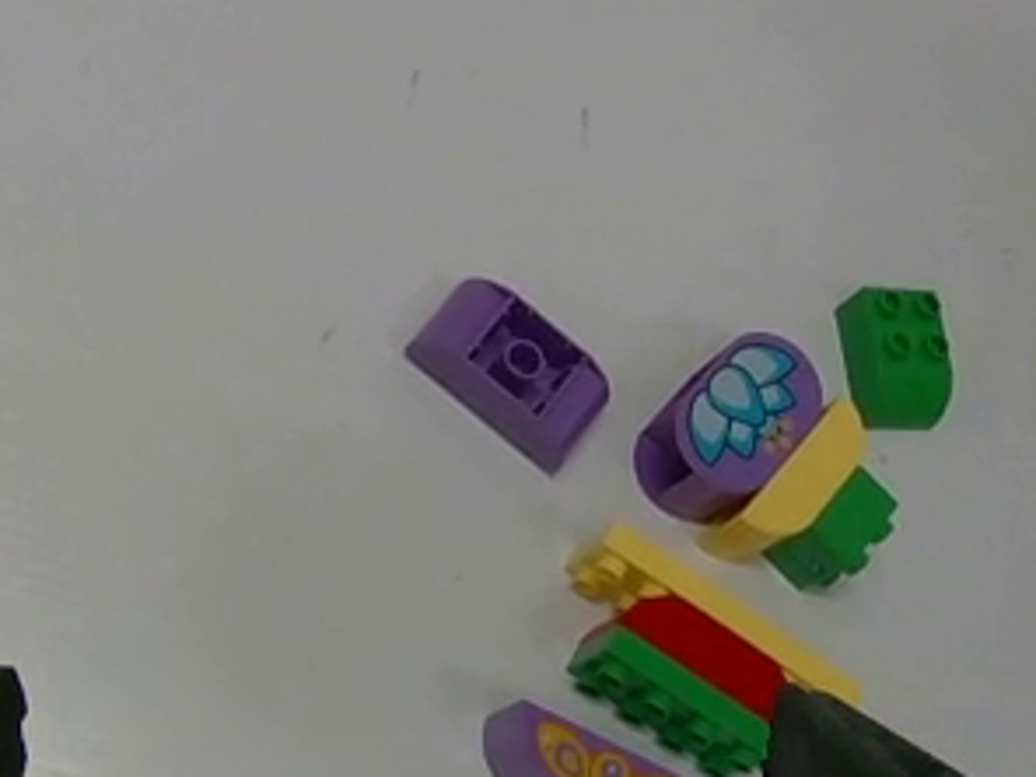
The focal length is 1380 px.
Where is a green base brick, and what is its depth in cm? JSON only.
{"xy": [834, 544], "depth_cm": 43.9}
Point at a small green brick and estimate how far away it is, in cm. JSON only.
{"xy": [887, 323], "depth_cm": 48.7}
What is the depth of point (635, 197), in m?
0.490
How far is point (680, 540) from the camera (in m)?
0.458
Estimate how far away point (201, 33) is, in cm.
45.4
